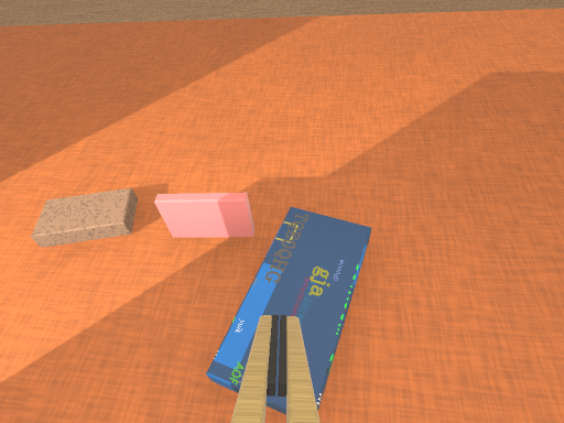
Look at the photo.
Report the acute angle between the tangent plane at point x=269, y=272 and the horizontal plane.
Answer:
~0°
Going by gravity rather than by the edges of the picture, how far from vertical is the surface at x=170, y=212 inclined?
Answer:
~0°
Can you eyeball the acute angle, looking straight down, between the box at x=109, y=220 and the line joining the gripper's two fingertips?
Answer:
~9°
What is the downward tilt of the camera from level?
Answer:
~49°
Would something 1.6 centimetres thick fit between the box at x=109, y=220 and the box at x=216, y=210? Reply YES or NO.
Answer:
YES
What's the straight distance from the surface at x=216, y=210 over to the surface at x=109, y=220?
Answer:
~7.3 centimetres
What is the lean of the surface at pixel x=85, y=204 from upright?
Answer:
~90°
